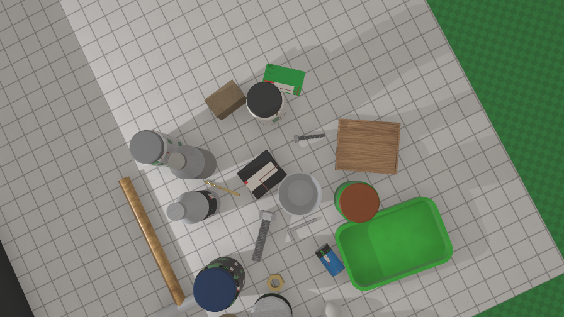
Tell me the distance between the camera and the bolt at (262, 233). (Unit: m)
0.940

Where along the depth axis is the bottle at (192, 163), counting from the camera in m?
0.821

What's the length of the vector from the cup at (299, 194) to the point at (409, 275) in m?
0.278

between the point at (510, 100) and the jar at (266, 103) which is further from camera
point at (510, 100)

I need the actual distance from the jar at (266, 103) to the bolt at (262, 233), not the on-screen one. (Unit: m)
0.276

